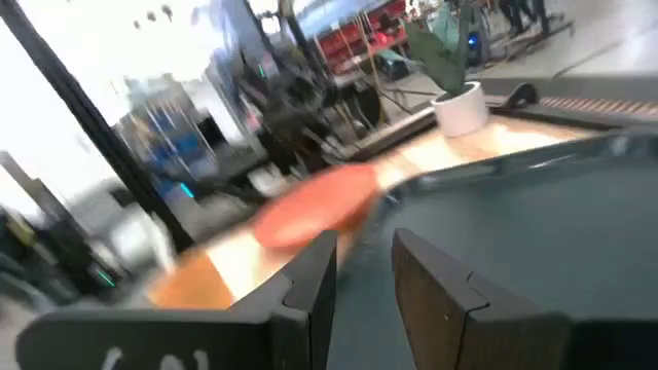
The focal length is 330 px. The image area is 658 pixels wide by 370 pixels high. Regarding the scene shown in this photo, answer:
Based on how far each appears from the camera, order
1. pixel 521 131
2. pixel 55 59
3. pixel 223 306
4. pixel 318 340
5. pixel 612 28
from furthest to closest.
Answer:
1. pixel 612 28
2. pixel 55 59
3. pixel 521 131
4. pixel 223 306
5. pixel 318 340

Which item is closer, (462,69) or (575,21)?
(462,69)

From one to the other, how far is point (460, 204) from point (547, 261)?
153 millimetres

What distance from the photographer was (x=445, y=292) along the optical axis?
64 mm

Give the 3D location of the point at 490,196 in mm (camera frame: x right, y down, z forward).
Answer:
(202, 13, 417)

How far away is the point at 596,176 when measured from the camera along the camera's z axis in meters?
0.354

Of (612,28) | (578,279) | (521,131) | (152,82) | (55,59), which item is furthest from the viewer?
(612,28)

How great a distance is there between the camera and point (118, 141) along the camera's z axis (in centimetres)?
68.9

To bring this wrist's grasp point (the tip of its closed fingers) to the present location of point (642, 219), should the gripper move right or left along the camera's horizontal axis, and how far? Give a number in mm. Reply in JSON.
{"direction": "right", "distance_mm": 259}

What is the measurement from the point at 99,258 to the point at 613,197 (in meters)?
1.009

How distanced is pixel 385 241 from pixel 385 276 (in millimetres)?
72

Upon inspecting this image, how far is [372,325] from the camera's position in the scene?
1.069ft

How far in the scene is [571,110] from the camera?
1.606 feet

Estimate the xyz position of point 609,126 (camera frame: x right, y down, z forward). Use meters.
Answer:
(0.351, -0.076, 0.413)

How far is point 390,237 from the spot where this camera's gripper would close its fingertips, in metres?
0.347

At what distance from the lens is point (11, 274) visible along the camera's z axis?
2.493 ft

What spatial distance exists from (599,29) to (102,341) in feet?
16.632

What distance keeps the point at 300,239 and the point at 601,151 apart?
0.407 m

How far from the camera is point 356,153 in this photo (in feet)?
2.594

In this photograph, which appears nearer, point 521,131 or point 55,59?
point 521,131

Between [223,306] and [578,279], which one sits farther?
[223,306]

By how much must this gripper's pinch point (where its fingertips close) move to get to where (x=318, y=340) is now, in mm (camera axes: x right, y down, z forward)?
(-13, 14, -40)

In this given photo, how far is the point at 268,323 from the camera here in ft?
0.120

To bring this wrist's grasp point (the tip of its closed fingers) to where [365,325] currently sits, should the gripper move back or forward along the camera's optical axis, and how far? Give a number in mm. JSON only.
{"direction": "forward", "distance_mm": 221}

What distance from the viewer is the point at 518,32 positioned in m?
4.402

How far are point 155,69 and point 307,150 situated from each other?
8.412 feet

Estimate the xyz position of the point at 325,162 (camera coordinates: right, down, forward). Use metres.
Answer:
(-0.012, -0.054, 0.754)
